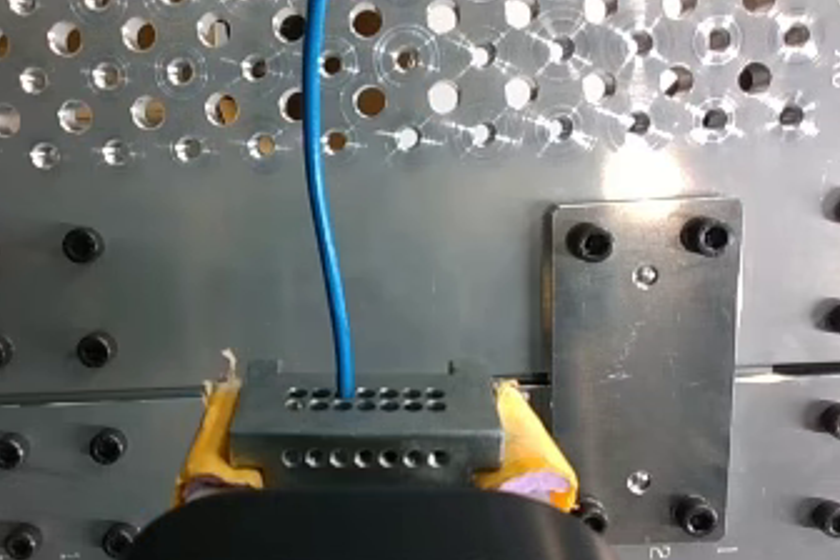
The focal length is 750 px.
Query: Measured side to side, is the bolted metal plate at (643, 306) larger than 10 centimeters? (Y/N)
Result: N
Query: The bolted metal plate at (643, 306) length? (Unit: centimetres)
Result: roughly 10.0 centimeters
Query: Tell me how far into the scene the bolted metal plate at (643, 306) sits, measured from the camera. (Unit: centimetres)
Result: roughly 20.7 centimeters
